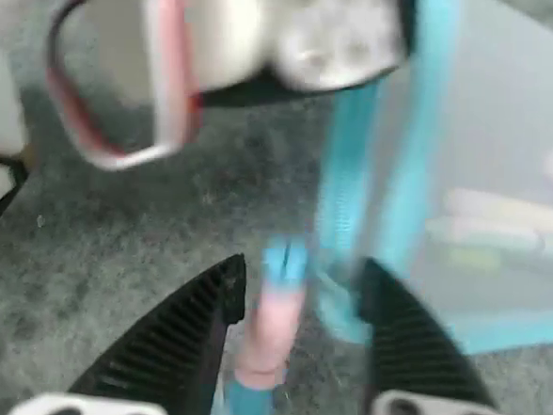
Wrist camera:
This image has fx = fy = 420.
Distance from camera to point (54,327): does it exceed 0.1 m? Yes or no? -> yes
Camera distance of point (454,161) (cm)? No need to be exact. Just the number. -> 22
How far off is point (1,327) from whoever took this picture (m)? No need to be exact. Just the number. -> 0.19
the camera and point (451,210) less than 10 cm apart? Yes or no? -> no
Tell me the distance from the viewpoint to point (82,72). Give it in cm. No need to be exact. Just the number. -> 19
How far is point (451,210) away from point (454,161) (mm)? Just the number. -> 26
